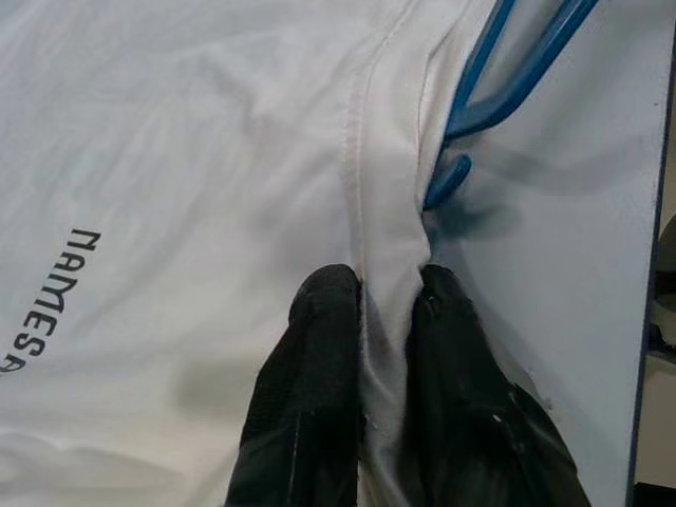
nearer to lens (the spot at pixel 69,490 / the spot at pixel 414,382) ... spot at pixel 414,382
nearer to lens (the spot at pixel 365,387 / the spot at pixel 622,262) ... spot at pixel 365,387
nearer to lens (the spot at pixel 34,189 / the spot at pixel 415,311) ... spot at pixel 415,311
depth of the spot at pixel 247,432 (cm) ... 6.3
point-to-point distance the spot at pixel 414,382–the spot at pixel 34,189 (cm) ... 21.0
